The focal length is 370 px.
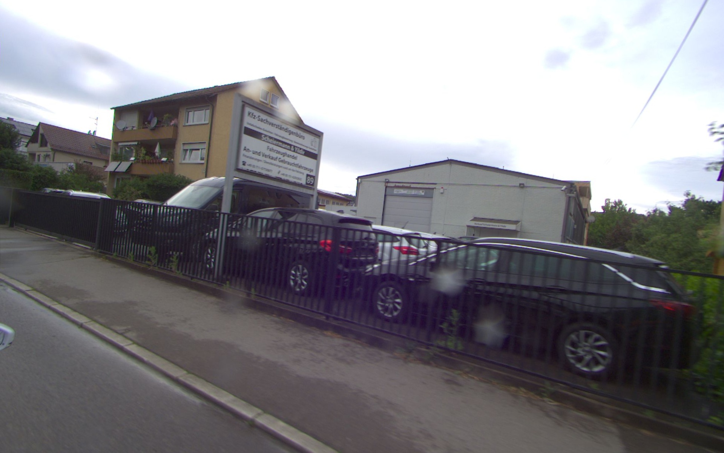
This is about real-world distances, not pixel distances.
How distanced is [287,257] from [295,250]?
0.50 ft

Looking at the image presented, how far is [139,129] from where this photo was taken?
1267 inches

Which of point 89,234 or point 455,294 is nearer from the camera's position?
point 455,294

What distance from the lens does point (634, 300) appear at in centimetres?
346

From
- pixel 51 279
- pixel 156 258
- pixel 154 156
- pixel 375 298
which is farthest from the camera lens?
pixel 154 156

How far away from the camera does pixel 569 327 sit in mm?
4533

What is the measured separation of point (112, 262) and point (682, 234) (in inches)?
623

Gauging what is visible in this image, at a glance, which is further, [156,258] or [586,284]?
[156,258]

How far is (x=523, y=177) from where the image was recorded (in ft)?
76.6

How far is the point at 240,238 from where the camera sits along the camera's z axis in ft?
20.5

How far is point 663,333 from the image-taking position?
10.9 feet

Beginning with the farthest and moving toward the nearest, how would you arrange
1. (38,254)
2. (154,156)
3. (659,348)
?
(154,156) → (38,254) → (659,348)

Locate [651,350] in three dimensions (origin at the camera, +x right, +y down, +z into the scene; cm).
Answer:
(307, 117, 397)

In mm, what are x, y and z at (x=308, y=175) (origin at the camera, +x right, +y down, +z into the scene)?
(-1388, -1487, 9379)

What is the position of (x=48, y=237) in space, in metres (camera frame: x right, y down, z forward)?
(-9.71, 0.02, 11.47)

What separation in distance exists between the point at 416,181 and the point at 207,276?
70.2 ft

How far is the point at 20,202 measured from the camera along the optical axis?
12611 mm

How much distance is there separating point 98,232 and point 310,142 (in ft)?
17.8

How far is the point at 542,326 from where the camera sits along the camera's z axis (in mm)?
4461

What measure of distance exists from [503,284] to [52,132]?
221ft

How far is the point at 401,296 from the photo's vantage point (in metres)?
5.67

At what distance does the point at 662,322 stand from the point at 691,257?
9134mm
